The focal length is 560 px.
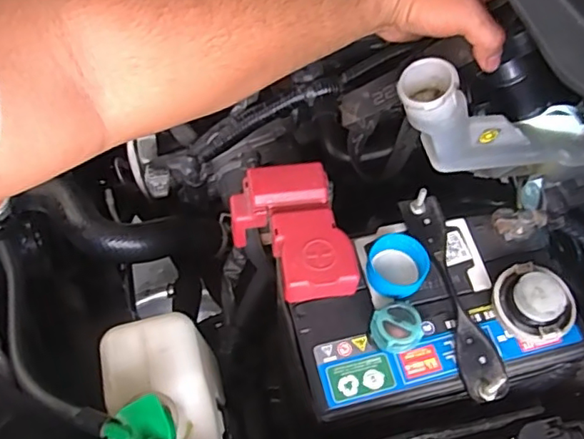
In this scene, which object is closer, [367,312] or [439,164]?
[367,312]

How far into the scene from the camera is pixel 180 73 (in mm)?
317

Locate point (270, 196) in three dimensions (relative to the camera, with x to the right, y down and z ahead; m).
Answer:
(-0.014, -0.015, 0.379)

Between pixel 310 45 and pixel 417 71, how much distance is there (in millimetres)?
80

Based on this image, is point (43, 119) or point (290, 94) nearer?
point (43, 119)

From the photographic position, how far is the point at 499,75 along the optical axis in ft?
1.527

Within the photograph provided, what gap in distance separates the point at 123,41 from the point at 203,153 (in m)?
0.243

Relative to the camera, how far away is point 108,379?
388mm

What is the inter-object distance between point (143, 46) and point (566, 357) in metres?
0.335

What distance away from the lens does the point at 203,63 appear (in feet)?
1.053

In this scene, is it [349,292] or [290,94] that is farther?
[290,94]

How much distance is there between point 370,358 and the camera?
35.4 cm

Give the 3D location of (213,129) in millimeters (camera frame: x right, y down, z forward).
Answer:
(-73, -84, 528)

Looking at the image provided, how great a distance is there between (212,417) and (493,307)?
20.6 centimetres

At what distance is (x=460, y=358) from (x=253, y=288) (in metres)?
0.209

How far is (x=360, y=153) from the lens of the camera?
0.542 meters

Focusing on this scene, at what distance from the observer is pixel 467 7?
1.303 ft

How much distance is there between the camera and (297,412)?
52.0 centimetres

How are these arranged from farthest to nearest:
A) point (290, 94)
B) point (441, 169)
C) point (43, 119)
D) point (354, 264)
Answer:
1. point (290, 94)
2. point (441, 169)
3. point (354, 264)
4. point (43, 119)

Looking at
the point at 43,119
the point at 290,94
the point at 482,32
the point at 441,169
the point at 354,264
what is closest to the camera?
the point at 43,119

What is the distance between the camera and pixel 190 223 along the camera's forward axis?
1.842 feet

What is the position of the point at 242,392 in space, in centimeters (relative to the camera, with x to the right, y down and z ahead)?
(-4.7, 16.5, 52.8)

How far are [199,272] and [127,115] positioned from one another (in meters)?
0.418
